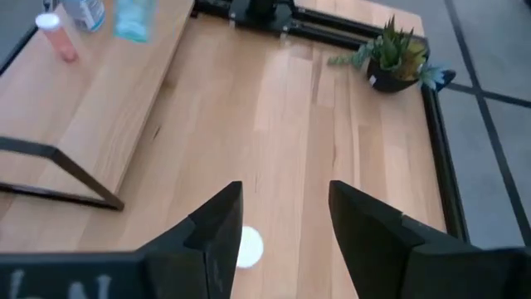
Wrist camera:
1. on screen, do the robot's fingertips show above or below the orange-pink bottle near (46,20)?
below
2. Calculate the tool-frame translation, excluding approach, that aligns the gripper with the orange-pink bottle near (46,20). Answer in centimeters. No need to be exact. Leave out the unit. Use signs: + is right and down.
[-30, -9]
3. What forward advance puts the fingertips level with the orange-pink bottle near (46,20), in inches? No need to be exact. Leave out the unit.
11
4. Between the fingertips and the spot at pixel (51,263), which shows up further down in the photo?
the spot at pixel (51,263)
